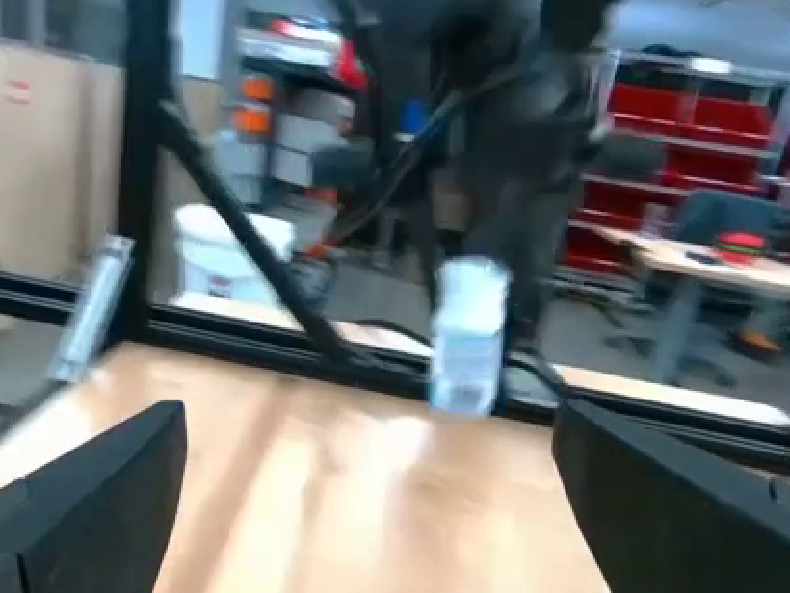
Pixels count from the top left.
What is the current distance between the fingertips and the white bottle? Tell me briefly.
=> Close to 25.3 cm.
